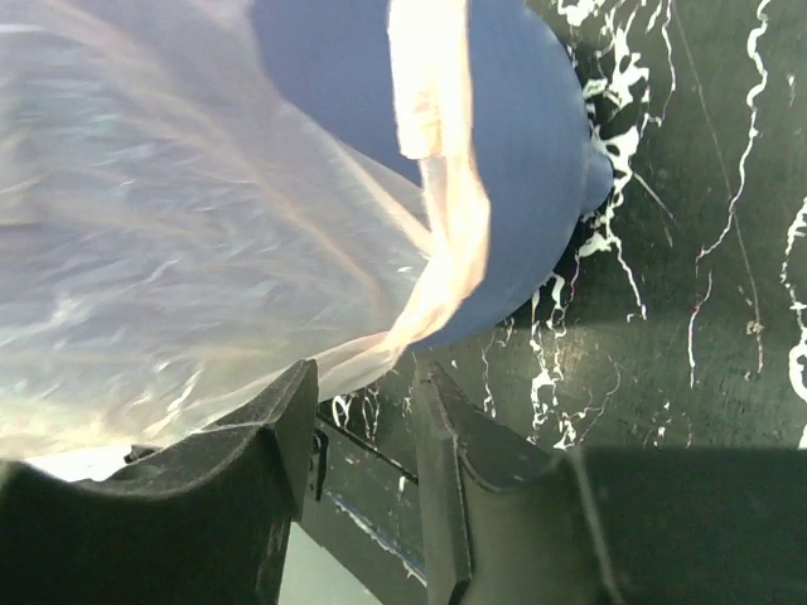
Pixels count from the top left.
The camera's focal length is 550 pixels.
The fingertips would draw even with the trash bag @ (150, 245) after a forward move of 12 mm.
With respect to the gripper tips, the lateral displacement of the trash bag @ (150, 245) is 48 mm left.
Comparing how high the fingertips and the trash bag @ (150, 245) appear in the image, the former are lower.
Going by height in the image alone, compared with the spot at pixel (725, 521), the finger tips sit higher.
